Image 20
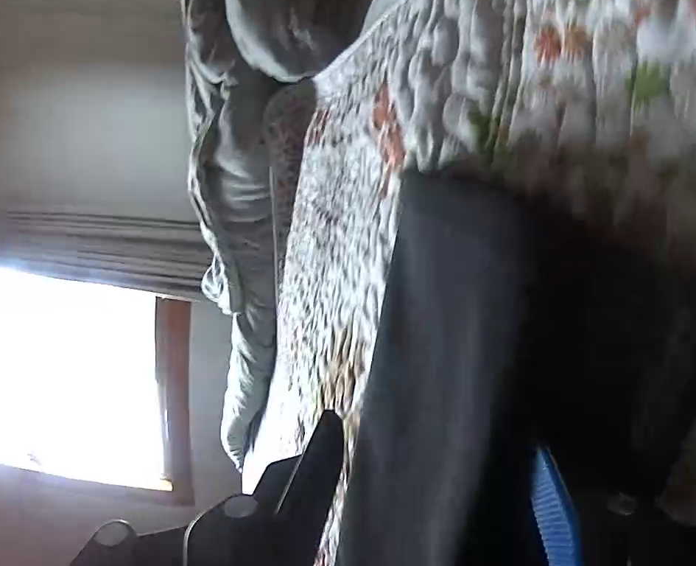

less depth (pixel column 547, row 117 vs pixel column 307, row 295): pixel column 547, row 117
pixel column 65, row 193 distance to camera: 194.2 centimeters
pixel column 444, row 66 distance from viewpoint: 17.5 centimeters
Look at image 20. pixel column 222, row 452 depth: 250.3 centimeters
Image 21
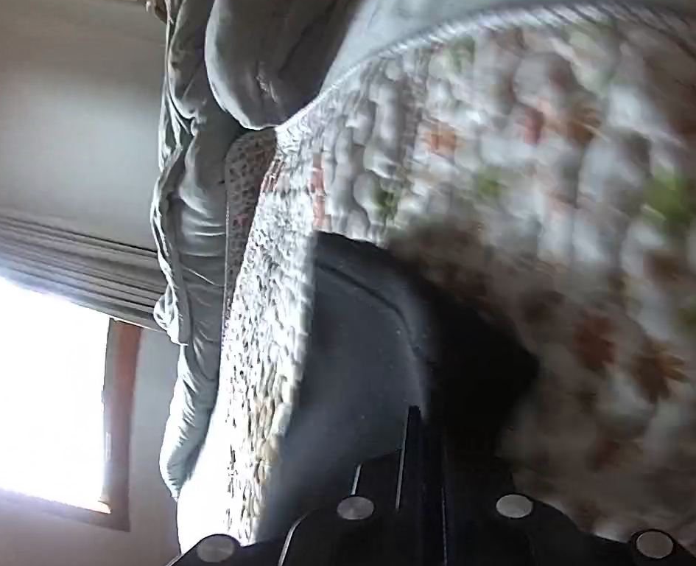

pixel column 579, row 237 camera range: 9.4 centimeters
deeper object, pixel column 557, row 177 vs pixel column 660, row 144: pixel column 557, row 177
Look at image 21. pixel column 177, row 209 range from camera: 82.8 centimeters
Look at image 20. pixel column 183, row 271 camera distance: 209.1 centimeters
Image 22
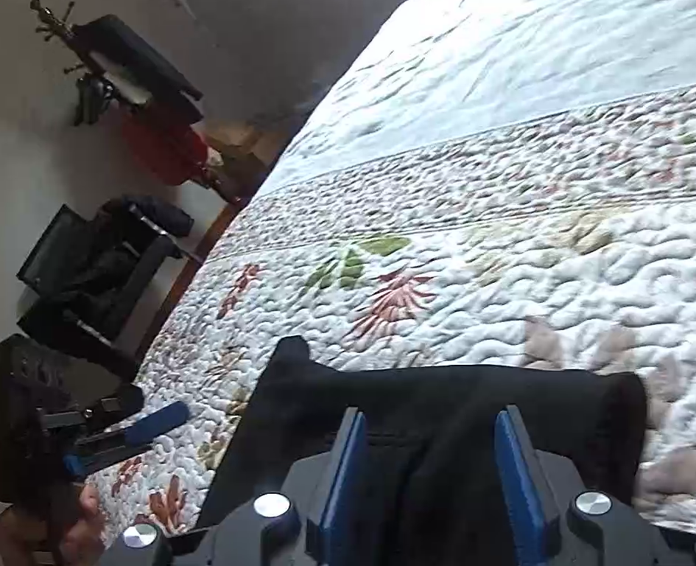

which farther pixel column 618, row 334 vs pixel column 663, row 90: pixel column 663, row 90
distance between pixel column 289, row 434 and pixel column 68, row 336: 174.2 centimeters
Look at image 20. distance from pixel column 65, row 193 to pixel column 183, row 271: 78.2 centimeters
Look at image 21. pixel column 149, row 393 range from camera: 227.7 centimeters
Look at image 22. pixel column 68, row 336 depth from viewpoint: 162.9 centimeters
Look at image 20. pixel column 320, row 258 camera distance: 43.6 centimeters
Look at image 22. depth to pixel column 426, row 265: 40.7 centimeters
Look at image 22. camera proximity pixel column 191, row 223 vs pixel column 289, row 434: pixel column 289, row 434
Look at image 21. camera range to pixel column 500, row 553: 6.3 centimeters
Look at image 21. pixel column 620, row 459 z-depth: 7.6 centimeters
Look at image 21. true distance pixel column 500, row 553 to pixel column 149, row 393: 254.7 centimeters
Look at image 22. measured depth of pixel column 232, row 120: 248.4 centimeters
